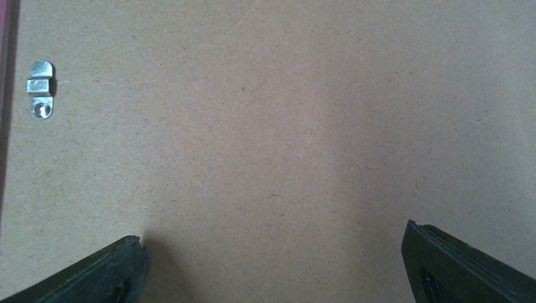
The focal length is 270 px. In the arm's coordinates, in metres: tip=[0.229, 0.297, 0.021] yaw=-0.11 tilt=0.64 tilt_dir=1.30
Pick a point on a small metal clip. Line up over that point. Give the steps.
Small metal clip: pixel (40, 84)
Spot straight below the gripper: (271, 244)
Gap right in the image ≈ -0.096 m
Gap up in the image ≈ 0.065 m
Image right, in the arm's axes = (cos(yaw), sin(yaw)) = (cos(-0.11), sin(-0.11)) = (0.994, -0.110)
Image up, in the arm's axes = (-sin(yaw), cos(yaw)) = (0.110, 0.994)
Move = gap right × image right + gap up × image up = -0.096 × (0.994, -0.110) + 0.065 × (0.110, 0.994) = (-0.088, 0.075) m
Goal = tip + move = (0.229, 0.297) + (-0.088, 0.075) = (0.141, 0.372) m
Length of the move = √((-0.088)² + 0.075²) = 0.116 m
Lined up before the move (within 0.02 m)? 0.116 ≥ 0.02, so no
